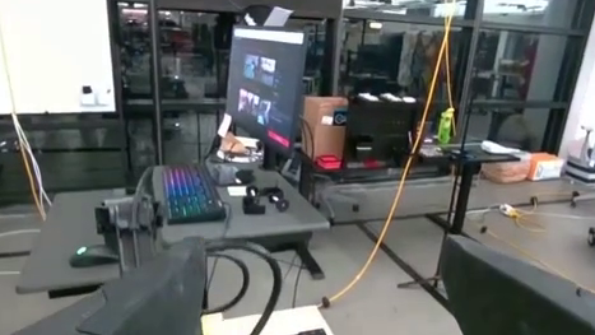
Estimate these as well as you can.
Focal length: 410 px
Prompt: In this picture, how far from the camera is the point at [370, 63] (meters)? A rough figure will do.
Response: 4.1 m

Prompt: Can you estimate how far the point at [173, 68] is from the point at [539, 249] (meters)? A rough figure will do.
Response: 3.3 m

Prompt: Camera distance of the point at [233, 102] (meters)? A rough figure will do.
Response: 1.4 m

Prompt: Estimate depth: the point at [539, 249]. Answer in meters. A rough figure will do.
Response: 3.2 m

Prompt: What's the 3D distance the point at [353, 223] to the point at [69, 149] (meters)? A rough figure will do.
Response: 2.4 m

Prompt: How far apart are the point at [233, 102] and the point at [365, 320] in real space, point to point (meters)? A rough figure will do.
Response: 1.5 m

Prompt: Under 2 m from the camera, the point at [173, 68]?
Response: No

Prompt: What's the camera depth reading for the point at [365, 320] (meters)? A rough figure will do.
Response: 2.3 m

